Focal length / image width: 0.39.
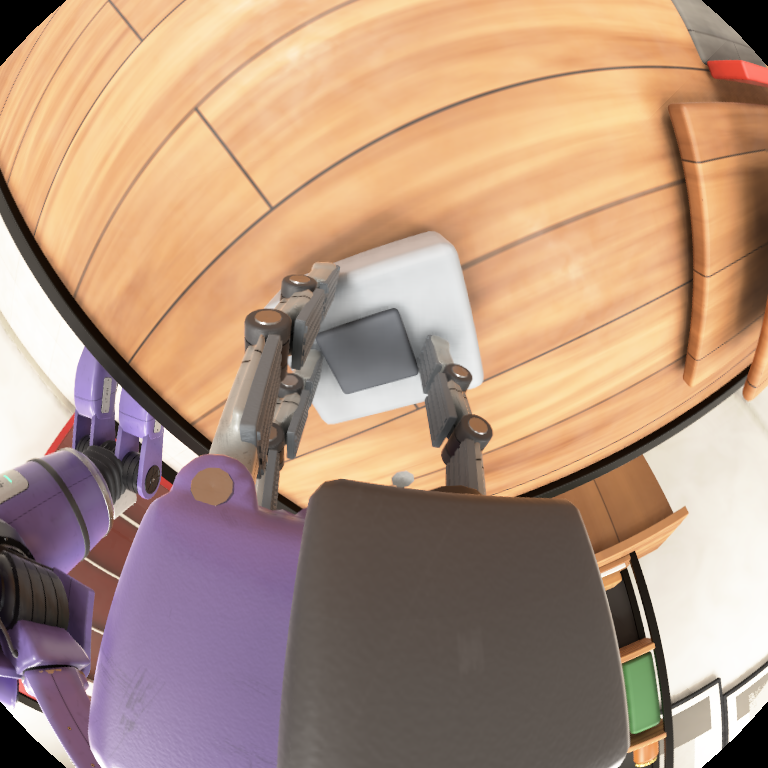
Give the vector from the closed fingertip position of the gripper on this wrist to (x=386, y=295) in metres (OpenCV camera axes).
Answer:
(0.006, -0.033, 0.002)

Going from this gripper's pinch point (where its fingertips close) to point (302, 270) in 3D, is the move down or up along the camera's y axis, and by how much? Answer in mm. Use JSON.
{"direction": "up", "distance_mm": 70}

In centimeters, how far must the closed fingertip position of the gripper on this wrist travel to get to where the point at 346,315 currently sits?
3.0

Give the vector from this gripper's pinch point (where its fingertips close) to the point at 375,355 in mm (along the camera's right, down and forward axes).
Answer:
(0, -2, 17)

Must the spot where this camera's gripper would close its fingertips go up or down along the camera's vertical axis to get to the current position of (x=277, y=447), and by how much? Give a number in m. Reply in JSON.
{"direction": "down", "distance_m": 0.040}

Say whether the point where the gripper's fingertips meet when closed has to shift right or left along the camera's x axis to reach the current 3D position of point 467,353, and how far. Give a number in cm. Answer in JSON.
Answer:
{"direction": "right", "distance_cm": 5.5}

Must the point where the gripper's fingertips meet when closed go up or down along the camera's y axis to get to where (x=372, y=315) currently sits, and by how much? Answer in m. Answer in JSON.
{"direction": "up", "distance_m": 0.023}

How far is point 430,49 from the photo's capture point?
10.3cm

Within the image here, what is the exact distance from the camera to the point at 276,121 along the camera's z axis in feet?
0.445

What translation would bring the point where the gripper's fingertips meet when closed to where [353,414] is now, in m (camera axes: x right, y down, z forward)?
(-0.016, 0.035, 0.054)

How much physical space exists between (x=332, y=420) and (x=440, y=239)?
0.139 meters

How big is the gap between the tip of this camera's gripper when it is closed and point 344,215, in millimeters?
108

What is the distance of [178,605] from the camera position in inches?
0.97

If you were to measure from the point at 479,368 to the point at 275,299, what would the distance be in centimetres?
13.4

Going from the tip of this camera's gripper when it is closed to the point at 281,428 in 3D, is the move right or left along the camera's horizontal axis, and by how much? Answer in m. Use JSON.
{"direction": "left", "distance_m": 0.039}

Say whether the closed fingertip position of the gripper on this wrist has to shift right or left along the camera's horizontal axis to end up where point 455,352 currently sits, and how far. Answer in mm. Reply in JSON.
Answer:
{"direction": "right", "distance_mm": 48}

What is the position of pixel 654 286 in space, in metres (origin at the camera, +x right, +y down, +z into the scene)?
(0.264, -0.095, 0.197)

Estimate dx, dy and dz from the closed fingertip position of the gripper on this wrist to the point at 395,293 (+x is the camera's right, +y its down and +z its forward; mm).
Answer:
(11, -34, 2)

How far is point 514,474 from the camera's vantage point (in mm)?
374

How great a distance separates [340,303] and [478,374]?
0.097 m
